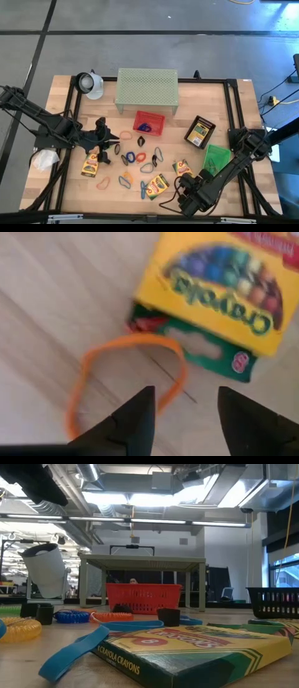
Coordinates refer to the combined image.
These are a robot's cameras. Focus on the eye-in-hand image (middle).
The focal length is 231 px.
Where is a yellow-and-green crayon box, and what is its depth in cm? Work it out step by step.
Position in the image: (227, 279)
Endpoints: (153, 252), (294, 311)
Span in the image = sqrt((294 - 153)**2 + (311 - 252)**2) = 153 px
Physical span ~ 7.0 cm
Distance from the camera = focal length * physical span / span in the image = 231 * 7.0 / 153 = 10.6 cm
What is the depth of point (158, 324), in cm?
10.5
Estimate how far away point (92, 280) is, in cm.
10.3
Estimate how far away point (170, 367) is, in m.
0.115
